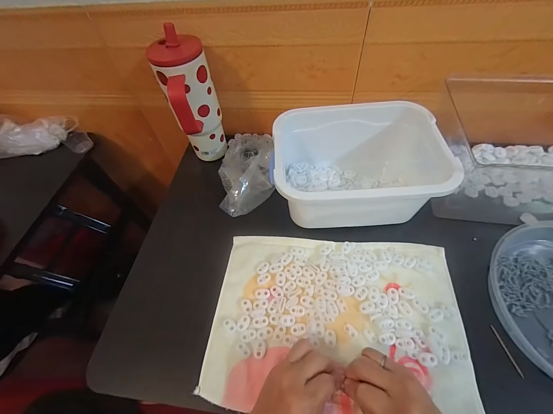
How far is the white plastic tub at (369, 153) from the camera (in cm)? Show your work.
Opposite edges: (274, 181), (463, 167)
Actual span ≈ 31.6 cm
Apparent span = √((463 - 274)² + (181 - 167)²) = 190 px
Focal length ≈ 250 px
Distance from the camera = focal length × actual span / apparent span = 250 × 31.6 / 190 = 41.6 cm
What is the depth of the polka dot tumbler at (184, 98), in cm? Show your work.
Opposite edges: (163, 24), (224, 155)
Actual span ≈ 25.9 cm
Apparent span = √((224 - 163)² + (155 - 24)²) = 145 px
Distance from the camera = focal length × actual span / apparent span = 250 × 25.9 / 145 = 44.7 cm
